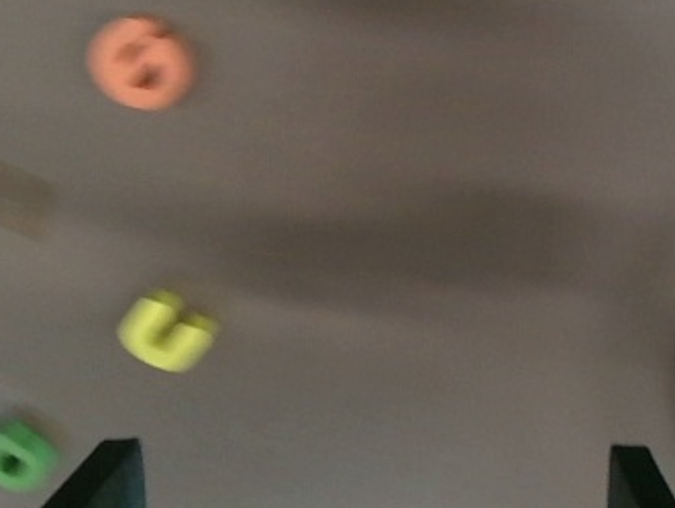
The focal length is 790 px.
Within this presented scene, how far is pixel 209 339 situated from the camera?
285mm

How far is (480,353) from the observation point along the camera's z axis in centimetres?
27.0

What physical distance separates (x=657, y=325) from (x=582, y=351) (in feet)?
0.09

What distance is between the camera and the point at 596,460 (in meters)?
0.28

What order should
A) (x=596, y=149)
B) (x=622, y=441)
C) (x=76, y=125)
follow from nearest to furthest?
(x=596, y=149) < (x=76, y=125) < (x=622, y=441)

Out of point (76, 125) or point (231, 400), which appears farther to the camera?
point (231, 400)

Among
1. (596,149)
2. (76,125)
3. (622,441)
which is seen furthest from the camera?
(622,441)

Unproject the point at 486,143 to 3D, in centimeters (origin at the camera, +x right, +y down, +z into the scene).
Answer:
(4.5, -3.3, 23.4)

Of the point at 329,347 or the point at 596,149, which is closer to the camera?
the point at 596,149

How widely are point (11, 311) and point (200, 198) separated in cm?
8.6

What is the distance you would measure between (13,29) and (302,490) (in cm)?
19.1

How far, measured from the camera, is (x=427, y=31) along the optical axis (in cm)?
22.1

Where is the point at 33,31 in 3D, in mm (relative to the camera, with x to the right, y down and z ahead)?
(-90, -67, 242)

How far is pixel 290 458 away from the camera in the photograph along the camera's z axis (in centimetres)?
30.5

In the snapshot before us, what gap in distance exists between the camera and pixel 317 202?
25.3 centimetres

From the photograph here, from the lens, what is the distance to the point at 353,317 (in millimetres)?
271

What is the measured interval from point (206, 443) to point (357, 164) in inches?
5.07

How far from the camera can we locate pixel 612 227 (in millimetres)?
239

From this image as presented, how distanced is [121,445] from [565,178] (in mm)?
147

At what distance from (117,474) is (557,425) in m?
0.18

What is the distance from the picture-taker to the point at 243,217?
0.852 feet

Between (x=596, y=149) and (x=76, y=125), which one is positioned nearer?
(x=596, y=149)

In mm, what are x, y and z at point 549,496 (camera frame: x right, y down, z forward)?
(79, 90, 295)
